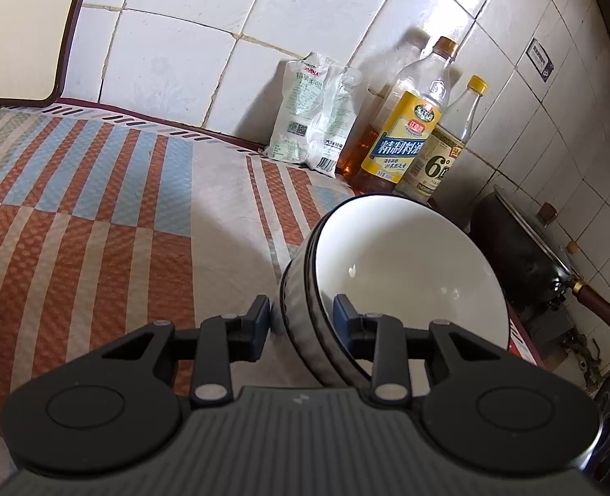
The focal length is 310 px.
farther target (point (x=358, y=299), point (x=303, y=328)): point (x=358, y=299)
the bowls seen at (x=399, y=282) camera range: 7.4 inches
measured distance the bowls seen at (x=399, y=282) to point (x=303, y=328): 3.9 inches
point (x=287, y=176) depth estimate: 14.4 inches
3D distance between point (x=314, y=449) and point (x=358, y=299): 5.4 inches
